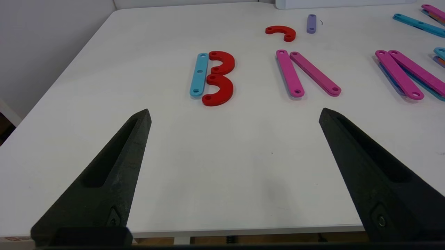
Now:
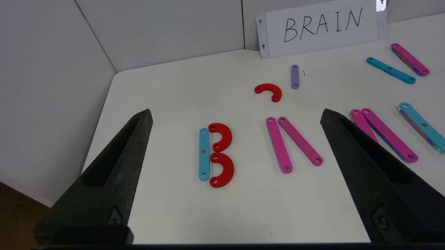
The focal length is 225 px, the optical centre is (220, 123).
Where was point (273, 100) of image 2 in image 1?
[285, 39]
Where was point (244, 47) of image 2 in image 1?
[257, 0]
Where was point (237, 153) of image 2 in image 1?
[239, 79]
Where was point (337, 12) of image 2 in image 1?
out of view
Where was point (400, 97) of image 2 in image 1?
[432, 46]
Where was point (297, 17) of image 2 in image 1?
out of view
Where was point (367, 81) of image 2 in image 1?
[394, 32]
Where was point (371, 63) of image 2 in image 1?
[399, 19]
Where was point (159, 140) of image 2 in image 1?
[150, 62]
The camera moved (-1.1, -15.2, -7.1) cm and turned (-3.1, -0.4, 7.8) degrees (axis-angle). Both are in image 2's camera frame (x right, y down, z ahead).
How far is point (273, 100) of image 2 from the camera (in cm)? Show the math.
Same point in image 1: (285, 39)
Lens distortion: small
With the camera's turn undone = (285, 39) rotated by (3.1, 0.4, -7.8) degrees = (275, 16)
Parallax in y = 16 - 100 = -84 px
Pixels from centre = 16 - 123 = -107 px
Depth = (focal length * move down - pixels from centre * move ahead) / parallax = (225 * (-15.2) - (-107) * (-7.1)) / (-84) = (-3420 - 759.7) / (-84) = -4179.7 / (-84) = 49.8 cm
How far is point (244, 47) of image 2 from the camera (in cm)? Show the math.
Same point in image 1: (257, 0)
Lens distortion: small
With the camera's turn undone = (257, 0) rotated by (3.1, 0.4, -7.8) degrees = (241, -21)
Parallax in y = -21 - 47 = -68 px
Pixels from centre = -21 - 123 = -144 px
Depth = (focal length * move down - pixels from centre * move ahead) / parallax = (225 * (-15.2) - (-144) * (-7.1)) / (-68) = (-3420 - 1022.4) / (-68) = -4442.4 / (-68) = 65.3 cm
